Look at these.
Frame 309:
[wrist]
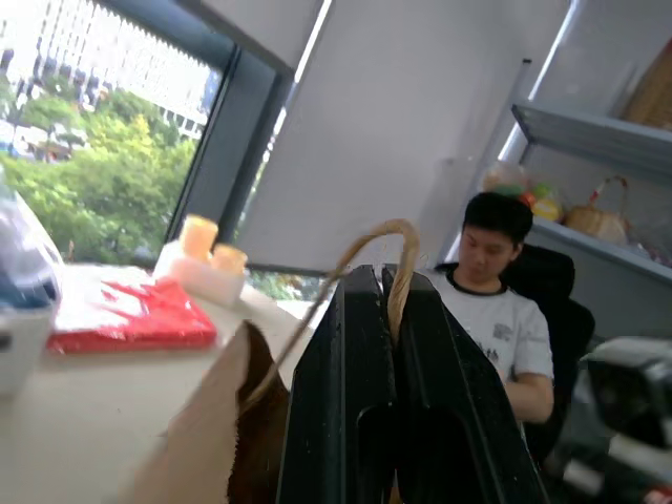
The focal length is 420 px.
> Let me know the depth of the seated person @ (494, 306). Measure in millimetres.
1081 millimeters
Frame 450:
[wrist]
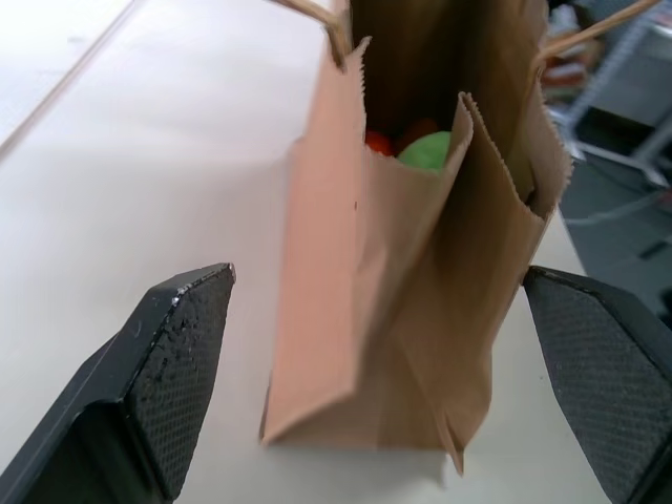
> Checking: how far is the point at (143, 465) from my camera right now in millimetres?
62 millimeters
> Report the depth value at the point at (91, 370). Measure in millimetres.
60 millimeters
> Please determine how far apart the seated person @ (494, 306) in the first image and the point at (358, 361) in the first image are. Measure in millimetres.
1109 millimeters
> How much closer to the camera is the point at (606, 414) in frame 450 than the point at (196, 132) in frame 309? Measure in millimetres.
1068 millimeters
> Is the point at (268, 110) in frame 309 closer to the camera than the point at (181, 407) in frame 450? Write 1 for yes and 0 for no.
0
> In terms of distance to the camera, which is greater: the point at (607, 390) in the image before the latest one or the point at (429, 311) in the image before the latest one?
the point at (607, 390) in the image before the latest one
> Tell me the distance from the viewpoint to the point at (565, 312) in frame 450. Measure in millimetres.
82 millimeters
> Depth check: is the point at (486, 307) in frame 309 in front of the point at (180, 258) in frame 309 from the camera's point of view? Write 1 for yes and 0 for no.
0
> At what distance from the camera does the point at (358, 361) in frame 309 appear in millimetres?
61 millimeters
